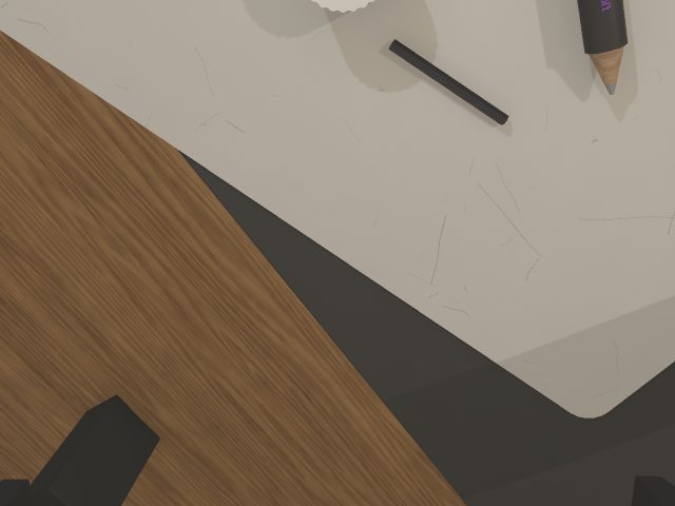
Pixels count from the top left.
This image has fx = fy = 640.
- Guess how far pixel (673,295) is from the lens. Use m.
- Somewhere near 0.323 m.
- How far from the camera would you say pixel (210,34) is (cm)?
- It's roughly 30.2 cm from the lens.
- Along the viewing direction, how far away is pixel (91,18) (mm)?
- 309 mm, roughly.
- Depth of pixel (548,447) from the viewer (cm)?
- About 38.5 cm.
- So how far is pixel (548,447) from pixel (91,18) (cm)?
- My estimate is 34.8 cm.
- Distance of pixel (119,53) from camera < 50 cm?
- Yes
